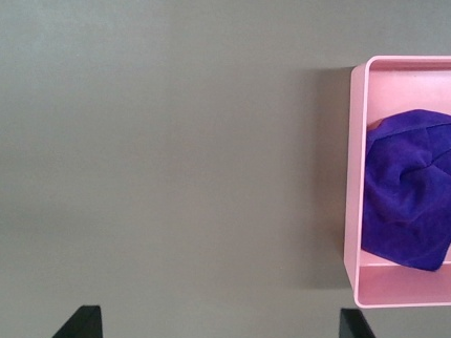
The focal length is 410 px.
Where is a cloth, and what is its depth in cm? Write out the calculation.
Pixel: (421, 181)
Opposite edges: (421, 268), (429, 111)
Apparent size = √((429 - 421)² + (268 - 111)²) = 157 px
Real size ≈ 23.9 cm
Distance = focal length × real size / apparent size = 410 × 23.9 / 157 = 62.4 cm
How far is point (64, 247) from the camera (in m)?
0.613
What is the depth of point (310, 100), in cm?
57.2
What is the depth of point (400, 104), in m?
0.576
